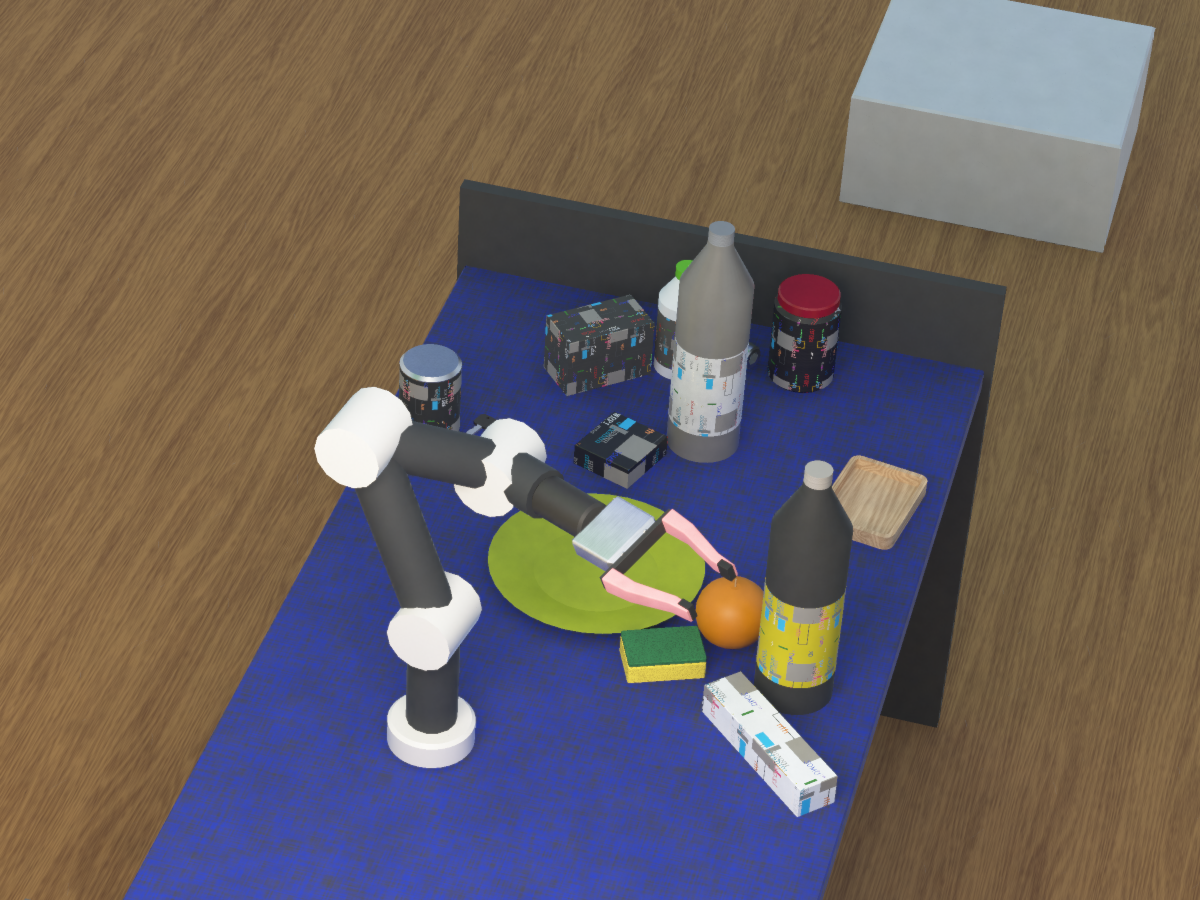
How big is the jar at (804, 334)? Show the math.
Real size ≈ 14.7 cm
Edges: (798, 392), (811, 274)
Size in pixels = sqrt((811 - 798)^2 + (392 - 274)^2) = 119 px
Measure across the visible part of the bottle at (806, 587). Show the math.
Real size ≈ 8.6 cm
Edges: (765, 582), (845, 592)
Size in pixels = sqrt((845 - 765)^2 + (592 - 582)^2) = 81 px
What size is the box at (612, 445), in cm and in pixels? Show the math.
Real size ≈ 8.8 cm
Edges: (588, 434), (653, 465)
Size in pixels = sqrt((653 - 588)^2 + (465 - 434)^2) = 72 px
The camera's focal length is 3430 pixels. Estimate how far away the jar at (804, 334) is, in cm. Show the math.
Depth = focal length * real size / size in pixels = 3430 * 14.7 / 119 = 423.7 cm
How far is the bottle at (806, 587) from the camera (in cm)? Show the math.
Depth = focal length * real size / size in pixels = 3430 * 8.6 / 81 = 364.2 cm
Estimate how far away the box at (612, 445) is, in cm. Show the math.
Depth = focal length * real size / size in pixels = 3430 * 8.8 / 72 = 419.2 cm
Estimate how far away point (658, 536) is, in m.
3.492
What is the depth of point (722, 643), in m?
3.821
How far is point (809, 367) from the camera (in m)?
4.206
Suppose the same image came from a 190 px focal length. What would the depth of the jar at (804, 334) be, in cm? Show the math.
Depth = focal length * real size / size in pixels = 190 * 14.7 / 119 = 23.5 cm
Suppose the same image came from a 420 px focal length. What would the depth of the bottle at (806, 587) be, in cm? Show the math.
Depth = focal length * real size / size in pixels = 420 * 8.6 / 81 = 44.6 cm
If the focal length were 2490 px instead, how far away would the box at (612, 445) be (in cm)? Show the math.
Depth = focal length * real size / size in pixels = 2490 * 8.8 / 72 = 304.3 cm
